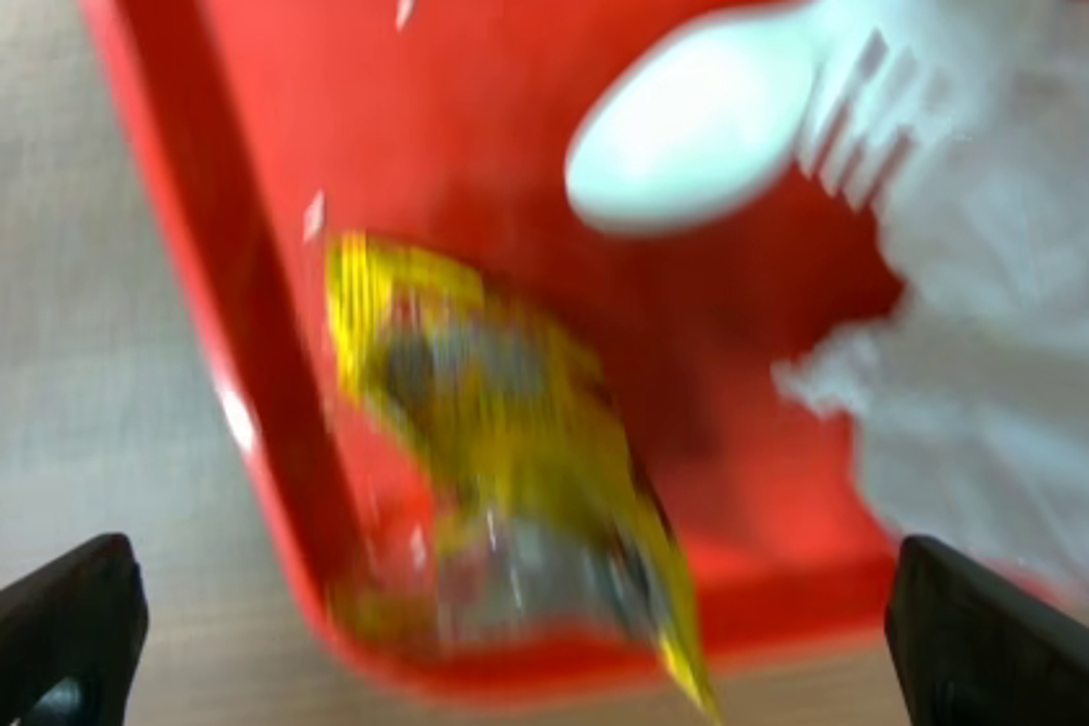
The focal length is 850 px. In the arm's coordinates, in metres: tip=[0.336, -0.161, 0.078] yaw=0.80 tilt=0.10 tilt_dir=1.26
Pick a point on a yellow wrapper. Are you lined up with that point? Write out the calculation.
Yellow wrapper: pixel (517, 449)
Spot straight below the gripper: (486, 309)
Error right in the image ≈ 0.003 m
Error up in the image ≈ -0.015 m
Image right, in the arm's axes = (cos(yaw), sin(yaw)) = (cos(0.80), sin(0.80)) = (0.697, 0.717)
Image up, in the arm's axes = (-sin(yaw), cos(yaw)) = (-0.717, 0.697)
Move = error right × image right + error up × image up = 0.003 × (0.697, 0.717) + (-0.015) × (-0.717, 0.697) = (0.013, -0.008) m
Target = tip + move = (0.336, -0.161) + (0.013, -0.008) = (0.349, -0.169) m
Distance to move = √(0.013² + (-0.008)²) = 0.015 m
Lined up (within 0.02 m)? 0.015 < 0.02, so yes
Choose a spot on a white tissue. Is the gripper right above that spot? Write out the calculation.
White tissue: pixel (1082, 221)
Spot straight below the gripper: (486, 309)
Error right in the image ≈ 0.097 m
Error up in the image ≈ 0.024 m
Image right, in the arm's axes = (cos(yaw), sin(yaw)) = (cos(0.80), sin(0.80)) = (0.697, 0.717)
Image up, in the arm's axes = (-sin(yaw), cos(yaw)) = (-0.717, 0.697)
Move = error right × image right + error up × image up = 0.097 × (0.697, 0.717) + 0.024 × (-0.717, 0.697) = (0.050, 0.086) m
Target = tip + move = (0.336, -0.161) + (0.050, 0.086) = (0.386, -0.075) m
Distance to move = √(0.050² + 0.086²) = 0.099 m
Lined up (within 0.02 m)? 0.099 ≥ 0.02, so no
